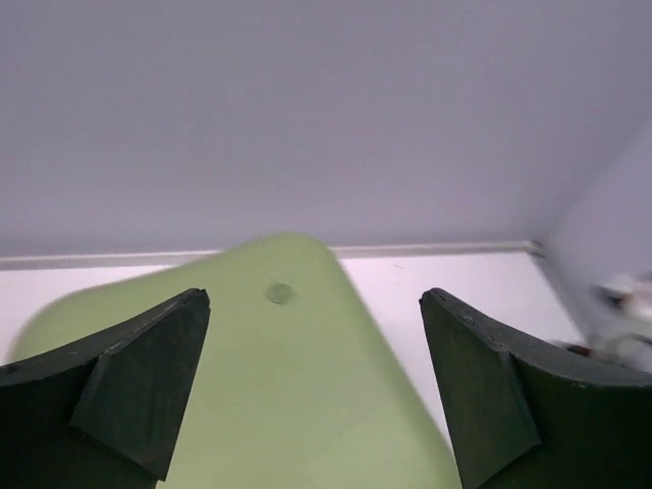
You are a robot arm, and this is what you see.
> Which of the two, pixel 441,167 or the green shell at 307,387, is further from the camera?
pixel 441,167
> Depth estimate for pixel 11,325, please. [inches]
roughly 23.5 in
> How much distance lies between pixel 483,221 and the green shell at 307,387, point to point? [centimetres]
roughly 58.0 cm
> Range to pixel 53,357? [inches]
roughly 3.3 in
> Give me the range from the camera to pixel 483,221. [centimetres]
roughly 81.7 cm
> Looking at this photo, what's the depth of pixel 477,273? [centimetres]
roughly 85.0 cm
